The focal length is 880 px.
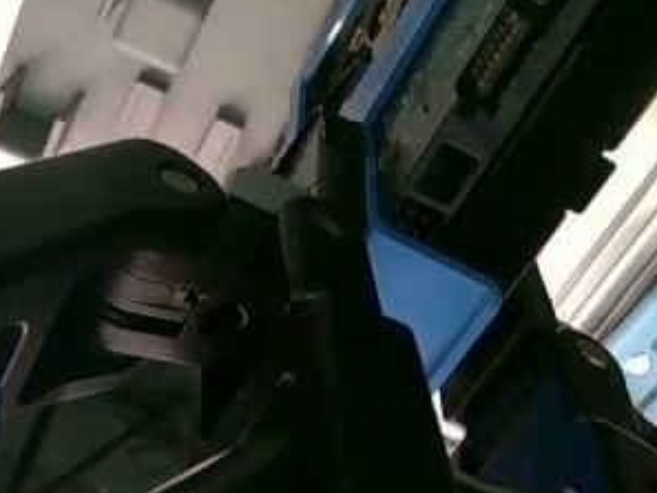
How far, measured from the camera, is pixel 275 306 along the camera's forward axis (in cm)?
11.4

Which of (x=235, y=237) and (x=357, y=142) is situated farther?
(x=357, y=142)

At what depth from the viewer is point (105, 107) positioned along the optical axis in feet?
1.641

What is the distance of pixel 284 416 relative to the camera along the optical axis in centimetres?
9.2

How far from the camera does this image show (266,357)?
104 millimetres

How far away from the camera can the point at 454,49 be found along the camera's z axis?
137 mm

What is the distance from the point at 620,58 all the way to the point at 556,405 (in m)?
0.048

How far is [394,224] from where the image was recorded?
0.131m

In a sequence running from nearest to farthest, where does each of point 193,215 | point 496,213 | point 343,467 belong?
point 343,467 → point 193,215 → point 496,213

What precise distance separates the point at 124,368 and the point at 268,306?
2.0 centimetres

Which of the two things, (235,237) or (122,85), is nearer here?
(235,237)

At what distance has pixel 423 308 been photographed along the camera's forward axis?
0.126m

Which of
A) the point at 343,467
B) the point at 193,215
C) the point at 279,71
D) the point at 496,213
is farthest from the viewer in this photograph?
the point at 279,71

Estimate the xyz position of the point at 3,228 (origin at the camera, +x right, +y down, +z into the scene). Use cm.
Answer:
(-3.3, -0.2, 9.1)

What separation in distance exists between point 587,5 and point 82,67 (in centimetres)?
41.4

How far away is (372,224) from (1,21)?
42.4 cm

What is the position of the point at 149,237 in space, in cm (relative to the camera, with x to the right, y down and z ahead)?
(-2.1, -0.1, 10.4)

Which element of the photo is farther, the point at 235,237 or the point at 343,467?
the point at 235,237

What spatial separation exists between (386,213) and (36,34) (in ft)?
1.321

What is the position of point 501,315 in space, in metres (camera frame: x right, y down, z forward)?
(0.028, 0.011, 0.141)

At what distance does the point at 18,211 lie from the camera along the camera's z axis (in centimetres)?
9.5

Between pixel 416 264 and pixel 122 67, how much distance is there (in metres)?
0.399

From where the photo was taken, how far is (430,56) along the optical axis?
0.480 ft
